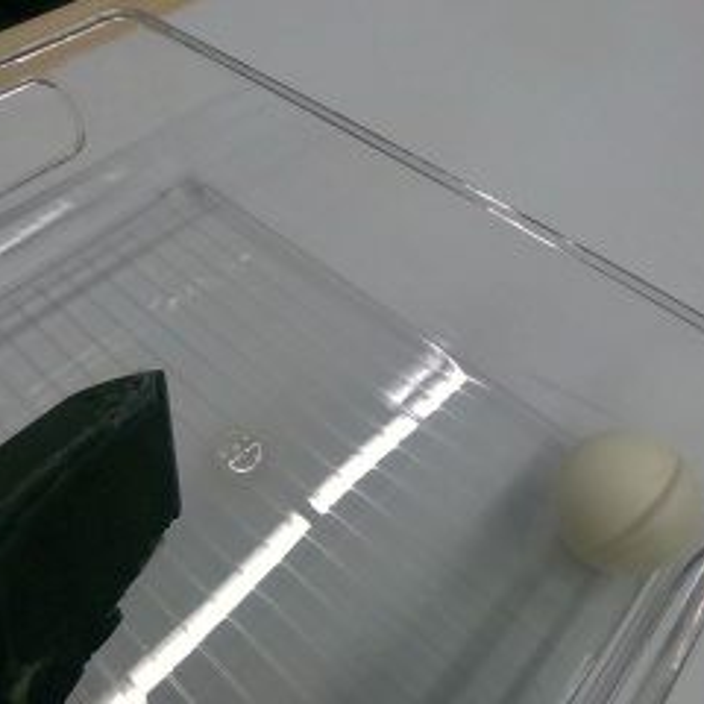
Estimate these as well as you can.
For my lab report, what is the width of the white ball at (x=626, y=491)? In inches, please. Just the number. 1.5
